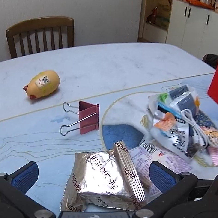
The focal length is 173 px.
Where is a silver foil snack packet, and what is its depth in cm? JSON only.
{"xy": [105, 180], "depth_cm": 18.4}
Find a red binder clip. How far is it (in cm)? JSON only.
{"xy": [87, 117], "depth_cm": 26.4}
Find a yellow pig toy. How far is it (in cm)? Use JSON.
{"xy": [43, 84], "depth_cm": 32.4}
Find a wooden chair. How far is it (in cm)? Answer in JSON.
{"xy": [40, 24], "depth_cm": 95.6}
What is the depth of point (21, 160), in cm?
24.2
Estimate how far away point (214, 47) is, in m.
1.649
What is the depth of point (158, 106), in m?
0.272
